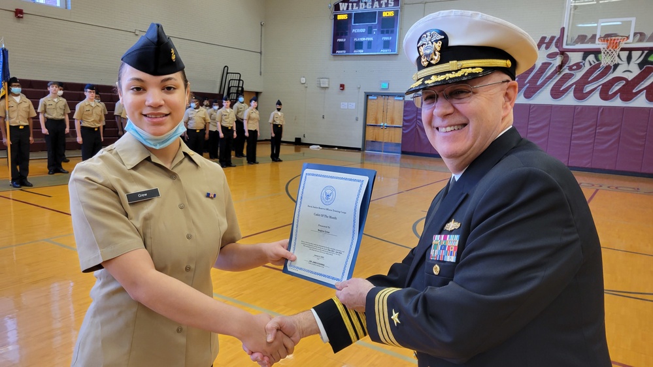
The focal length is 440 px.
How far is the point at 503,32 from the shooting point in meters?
1.28

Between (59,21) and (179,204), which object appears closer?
(179,204)

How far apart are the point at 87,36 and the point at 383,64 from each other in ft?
33.2

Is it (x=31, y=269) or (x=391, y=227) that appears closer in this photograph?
(x=31, y=269)

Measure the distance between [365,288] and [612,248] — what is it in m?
5.60

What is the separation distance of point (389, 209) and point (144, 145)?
624cm

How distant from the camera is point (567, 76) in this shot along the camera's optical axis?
44.5 feet

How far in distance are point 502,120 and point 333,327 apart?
88cm

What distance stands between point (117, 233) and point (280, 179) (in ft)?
28.7

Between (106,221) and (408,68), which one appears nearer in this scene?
(106,221)

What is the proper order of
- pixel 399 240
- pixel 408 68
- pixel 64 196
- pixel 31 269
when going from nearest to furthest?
pixel 31 269
pixel 399 240
pixel 64 196
pixel 408 68

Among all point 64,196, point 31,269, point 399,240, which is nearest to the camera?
point 31,269

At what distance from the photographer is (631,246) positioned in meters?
5.81

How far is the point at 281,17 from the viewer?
1925cm

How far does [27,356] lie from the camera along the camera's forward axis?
2.82 metres

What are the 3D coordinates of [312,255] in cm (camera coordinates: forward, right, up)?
(186, -6, -30)

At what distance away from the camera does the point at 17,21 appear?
1138cm

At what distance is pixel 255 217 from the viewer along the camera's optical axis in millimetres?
6516

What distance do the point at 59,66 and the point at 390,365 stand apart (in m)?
13.2

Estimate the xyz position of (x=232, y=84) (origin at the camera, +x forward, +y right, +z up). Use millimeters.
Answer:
(18203, -3923, 4127)

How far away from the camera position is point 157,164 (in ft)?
4.78

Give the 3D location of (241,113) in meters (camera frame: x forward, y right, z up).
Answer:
(13.46, -2.62, 2.15)

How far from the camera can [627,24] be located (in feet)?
40.4
